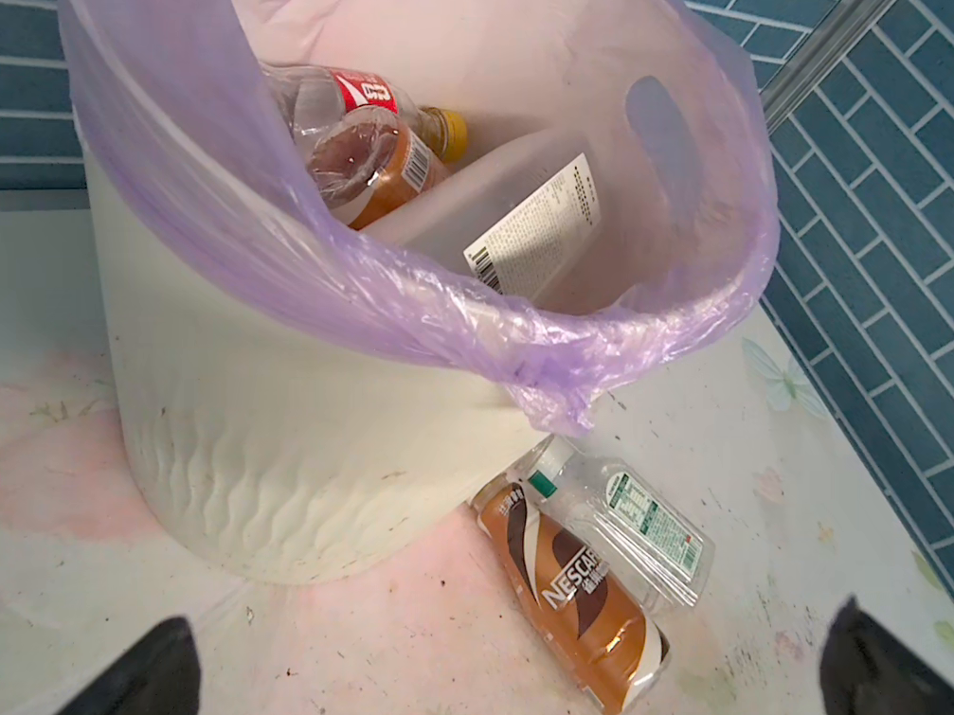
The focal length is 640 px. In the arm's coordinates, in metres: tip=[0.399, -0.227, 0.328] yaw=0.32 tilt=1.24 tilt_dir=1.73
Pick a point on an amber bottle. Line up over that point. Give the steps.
Amber bottle: pixel (409, 164)
Going straight down, the gripper lands: below the image
Gap right in the image ≈ -0.004 m
Gap up in the image ≈ 0.201 m
Image right, in the arm's axes = (cos(yaw), sin(yaw)) = (cos(0.32), sin(0.32)) = (0.949, 0.315)
Image up, in the arm's axes = (-sin(yaw), cos(yaw)) = (-0.315, 0.949)
Move = gap right × image right + gap up × image up = -0.004 × (0.949, 0.315) + 0.201 × (-0.315, 0.949) = (-0.067, 0.189) m
Goal = tip + move = (0.399, -0.227) + (-0.067, 0.189) = (0.332, -0.038) m
Length of the move = √((-0.067)² + 0.189²) = 0.201 m
Lined up before the move (within 0.02 m)? 0.201 ≥ 0.02, so no
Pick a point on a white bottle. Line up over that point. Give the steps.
White bottle: pixel (509, 213)
Going straight down, the gripper lands: below the image
Gap right in the image ≈ 0.031 m
Gap up in the image ≈ 0.156 m
Image right, in the arm's axes = (cos(yaw), sin(yaw)) = (cos(0.32), sin(0.32)) = (0.949, 0.315)
Image up, in the arm's axes = (-sin(yaw), cos(yaw)) = (-0.315, 0.949)
Move = gap right × image right + gap up × image up = 0.031 × (0.949, 0.315) + 0.156 × (-0.315, 0.949) = (-0.020, 0.158) m
Goal = tip + move = (0.399, -0.227) + (-0.020, 0.158) = (0.379, -0.069) m
Length of the move = √((-0.020)² + 0.158²) = 0.159 m
Lined up before the move (within 0.02 m)? 0.159 ≥ 0.02, so no
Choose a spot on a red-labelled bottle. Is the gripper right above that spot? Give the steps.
Red-labelled bottle: pixel (350, 104)
Going straight down, the gripper lands: below the image
Gap right in the image ≈ -0.033 m
Gap up in the image ≈ 0.262 m
Image right, in the arm's axes = (cos(yaw), sin(yaw)) = (cos(0.32), sin(0.32)) = (0.949, 0.315)
Image up, in the arm's axes = (-sin(yaw), cos(yaw)) = (-0.315, 0.949)
Move = gap right × image right + gap up × image up = -0.033 × (0.949, 0.315) + 0.262 × (-0.315, 0.949) = (-0.114, 0.238) m
Goal = tip + move = (0.399, -0.227) + (-0.114, 0.238) = (0.285, 0.011) m
Length of the move = √((-0.114)² + 0.238²) = 0.264 m
Lined up (within 0.02 m)? 0.264 ≥ 0.02, so no
